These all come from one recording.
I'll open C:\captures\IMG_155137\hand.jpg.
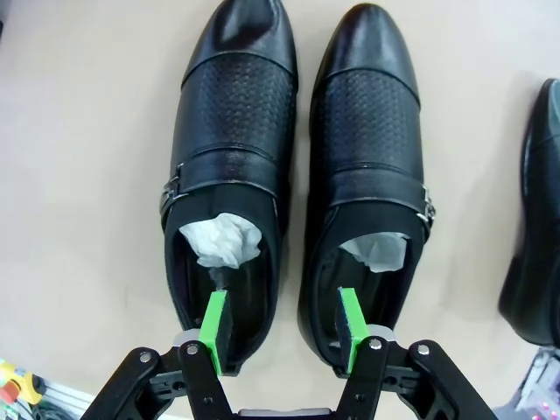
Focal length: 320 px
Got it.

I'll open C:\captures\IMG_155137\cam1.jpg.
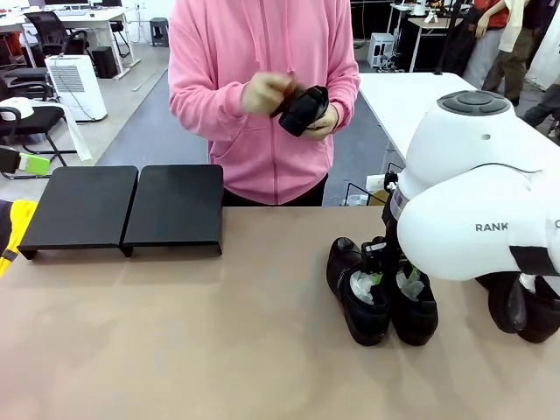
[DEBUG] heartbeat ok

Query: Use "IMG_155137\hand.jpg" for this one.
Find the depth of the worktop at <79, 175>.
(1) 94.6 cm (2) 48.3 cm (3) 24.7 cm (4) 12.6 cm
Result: 3
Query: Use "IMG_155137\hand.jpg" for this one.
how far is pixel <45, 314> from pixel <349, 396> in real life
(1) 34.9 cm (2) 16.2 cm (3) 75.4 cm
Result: 1
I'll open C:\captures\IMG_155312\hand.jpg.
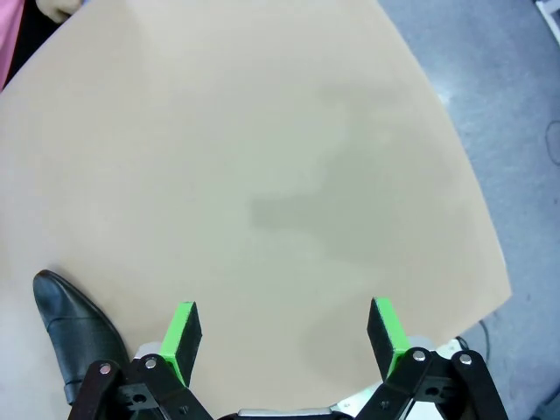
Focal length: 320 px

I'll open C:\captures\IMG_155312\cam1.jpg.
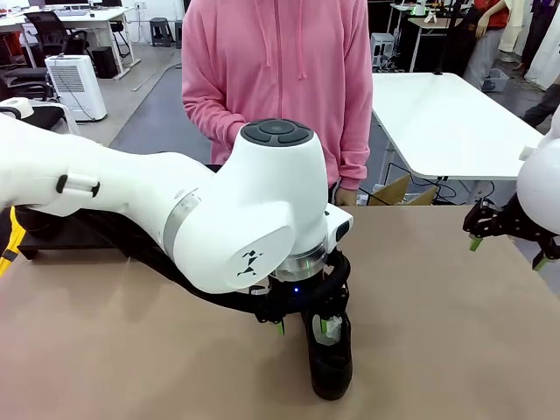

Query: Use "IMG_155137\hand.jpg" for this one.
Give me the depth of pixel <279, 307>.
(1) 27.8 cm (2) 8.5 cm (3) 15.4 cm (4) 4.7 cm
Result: 1
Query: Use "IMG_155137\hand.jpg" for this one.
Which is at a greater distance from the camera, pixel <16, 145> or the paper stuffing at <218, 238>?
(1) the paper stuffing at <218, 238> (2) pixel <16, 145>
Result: 2
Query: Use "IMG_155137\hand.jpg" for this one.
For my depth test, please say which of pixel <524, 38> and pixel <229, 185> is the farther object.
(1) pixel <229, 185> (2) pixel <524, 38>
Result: 2
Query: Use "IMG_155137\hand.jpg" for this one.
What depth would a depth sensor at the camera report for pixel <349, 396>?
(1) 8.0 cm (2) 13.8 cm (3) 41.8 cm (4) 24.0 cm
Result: 1
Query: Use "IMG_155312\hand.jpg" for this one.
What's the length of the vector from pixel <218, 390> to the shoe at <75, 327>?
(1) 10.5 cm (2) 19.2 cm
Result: 2
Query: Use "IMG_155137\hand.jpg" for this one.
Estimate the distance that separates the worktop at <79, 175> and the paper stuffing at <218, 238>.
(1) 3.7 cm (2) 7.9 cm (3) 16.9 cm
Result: 3
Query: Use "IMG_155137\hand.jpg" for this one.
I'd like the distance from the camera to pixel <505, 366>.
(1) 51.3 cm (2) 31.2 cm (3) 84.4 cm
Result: 2
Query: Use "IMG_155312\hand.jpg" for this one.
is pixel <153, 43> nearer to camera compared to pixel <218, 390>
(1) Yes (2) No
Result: 1
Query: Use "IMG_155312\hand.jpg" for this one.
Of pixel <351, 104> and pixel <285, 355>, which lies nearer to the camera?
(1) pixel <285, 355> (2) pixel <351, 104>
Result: 2
